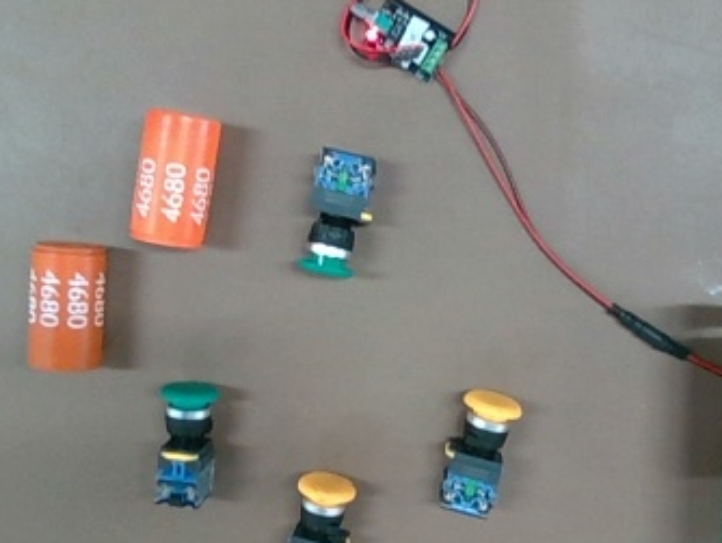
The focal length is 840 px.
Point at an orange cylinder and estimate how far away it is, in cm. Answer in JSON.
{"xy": [180, 143], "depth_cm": 50.5}
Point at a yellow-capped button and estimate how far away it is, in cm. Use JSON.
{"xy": [491, 407], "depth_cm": 53.8}
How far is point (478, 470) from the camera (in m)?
0.541
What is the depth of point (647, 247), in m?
0.546
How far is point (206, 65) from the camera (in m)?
0.539
